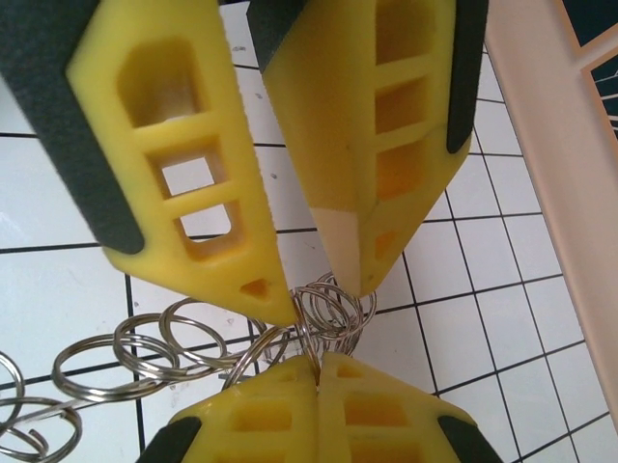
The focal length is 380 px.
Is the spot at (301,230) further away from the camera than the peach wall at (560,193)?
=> no
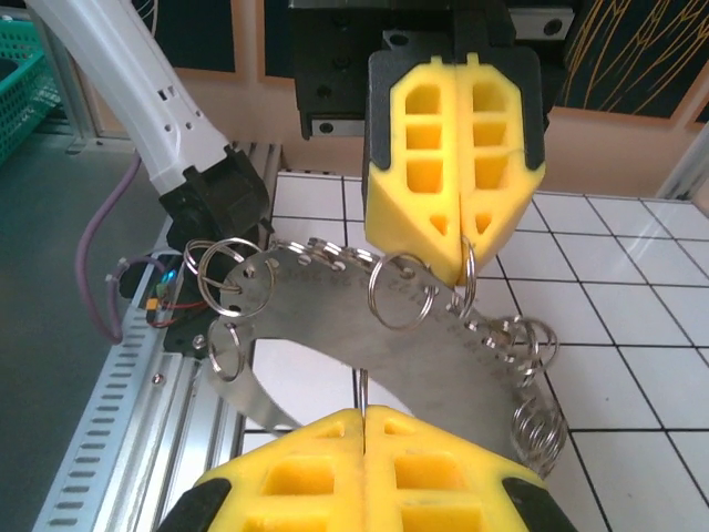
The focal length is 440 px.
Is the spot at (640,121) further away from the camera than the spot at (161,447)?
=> yes
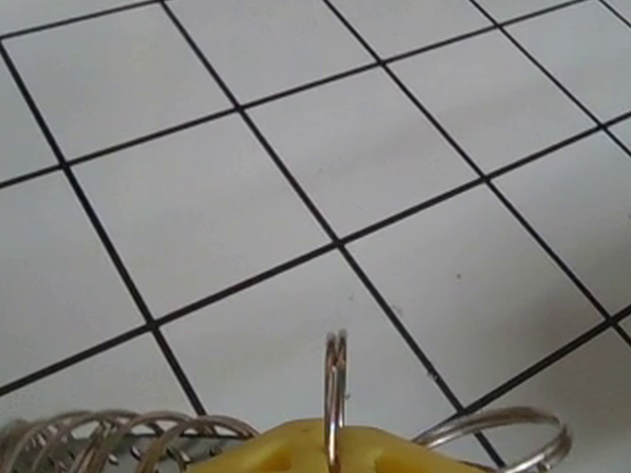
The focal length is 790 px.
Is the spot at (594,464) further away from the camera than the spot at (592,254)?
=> no
